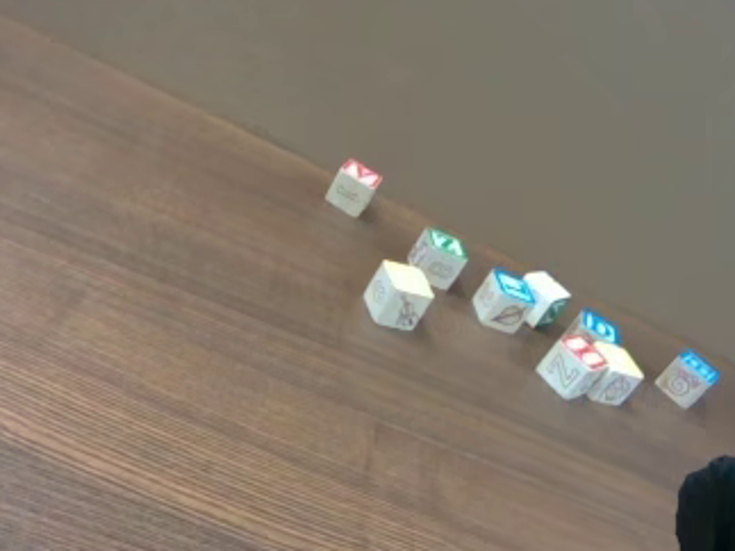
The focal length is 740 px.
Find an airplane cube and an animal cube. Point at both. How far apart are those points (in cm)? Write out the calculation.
Airplane cube: at (501, 299), depth ≈ 52.3 cm
Animal cube: at (399, 292), depth ≈ 45.8 cm
Gap across the image ≈ 7.8 cm
Depth gap = 52.3 - 45.8 = 6.5 cm
Straight-line distance = sqrt(gap across the image^2 + depth gap^2) = sqrt(7.8^2 + 6.5^2) = 10.2 cm
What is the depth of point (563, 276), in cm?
66.5
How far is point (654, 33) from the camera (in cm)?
56.4
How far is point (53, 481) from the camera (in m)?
0.28
